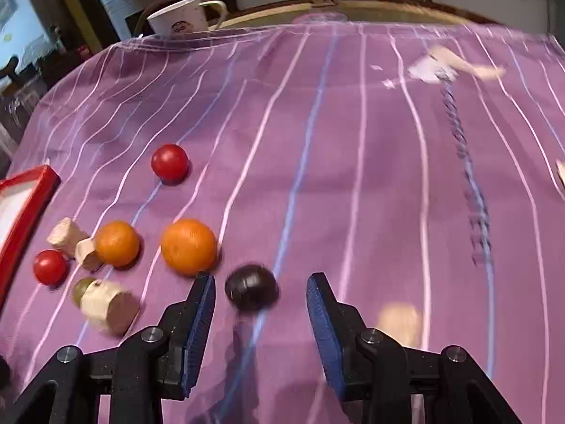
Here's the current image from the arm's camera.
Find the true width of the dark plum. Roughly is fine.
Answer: approximately 0.03 m
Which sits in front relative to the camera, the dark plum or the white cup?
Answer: the dark plum
